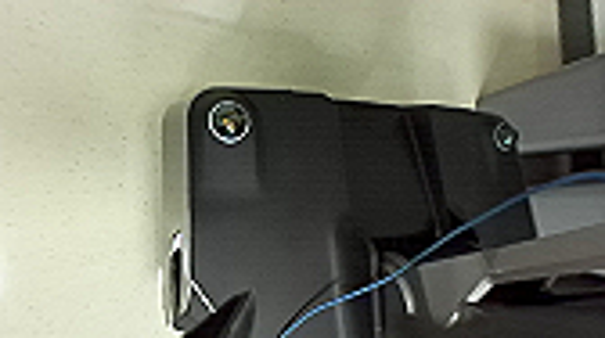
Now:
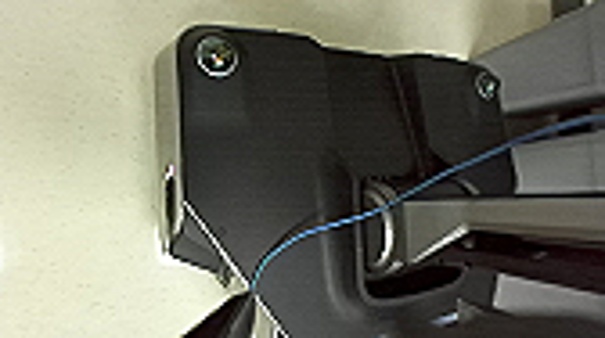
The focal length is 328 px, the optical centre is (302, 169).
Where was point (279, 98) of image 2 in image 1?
[292, 162]
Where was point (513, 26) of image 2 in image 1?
[521, 63]
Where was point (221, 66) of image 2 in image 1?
[233, 131]
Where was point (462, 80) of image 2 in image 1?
[479, 132]
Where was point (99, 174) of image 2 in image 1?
[101, 226]
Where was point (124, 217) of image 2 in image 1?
[126, 271]
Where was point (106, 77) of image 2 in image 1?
[112, 125]
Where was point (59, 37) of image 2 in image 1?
[66, 86]
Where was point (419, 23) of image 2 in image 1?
[429, 62]
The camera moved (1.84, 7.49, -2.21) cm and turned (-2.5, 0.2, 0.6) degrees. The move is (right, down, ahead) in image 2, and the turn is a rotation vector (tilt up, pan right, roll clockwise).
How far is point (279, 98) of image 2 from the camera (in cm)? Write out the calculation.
In image 1: (292, 162)
Lens distortion: small
Corrected for the turn = (292, 162) rotated by (2.5, -0.2, -0.6) degrees = (291, 148)
Shift in y = 148 - 98 = 50 px
Pixels from centre = 148 - 169 = -21 px
Depth = (focal length * move down - pixels from centre * move ahead) / shift = (328 * 7.49 - (-21) * (-2.21)) / 50 = (2456.72 - 46.41) / 50 = 2410.31 / 50 = 48.2 cm
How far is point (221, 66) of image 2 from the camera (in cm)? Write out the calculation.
In image 1: (233, 131)
Lens distortion: small
Corrected for the turn = (233, 131) rotated by (2.5, -0.2, -0.6) degrees = (231, 117)
Shift in y = 117 - 66 = 51 px
Pixels from centre = 117 - 169 = -52 px
Depth = (focal length * move down - pixels from centre * move ahead) / shift = (328 * 7.49 - (-52) * (-2.21)) / 51 = (2456.72 - 114.92) / 51 = 2341.8 / 51 = 45.9 cm
